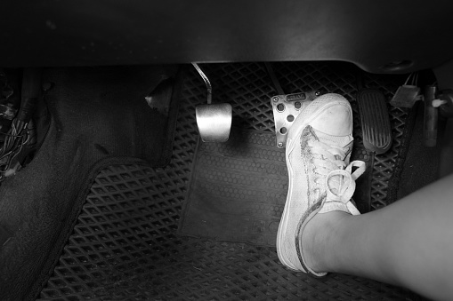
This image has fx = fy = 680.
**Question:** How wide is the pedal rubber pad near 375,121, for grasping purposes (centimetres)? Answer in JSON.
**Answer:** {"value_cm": 4.0}

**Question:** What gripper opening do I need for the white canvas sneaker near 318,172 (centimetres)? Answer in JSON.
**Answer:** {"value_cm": 9.3}

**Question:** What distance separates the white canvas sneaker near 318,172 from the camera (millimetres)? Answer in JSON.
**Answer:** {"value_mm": 928}

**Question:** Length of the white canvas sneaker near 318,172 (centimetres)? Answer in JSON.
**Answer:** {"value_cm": 24.9}

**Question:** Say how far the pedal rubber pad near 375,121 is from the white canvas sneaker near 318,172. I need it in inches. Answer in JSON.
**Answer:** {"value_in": 4.9}

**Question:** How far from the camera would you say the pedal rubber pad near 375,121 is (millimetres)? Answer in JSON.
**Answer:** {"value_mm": 976}

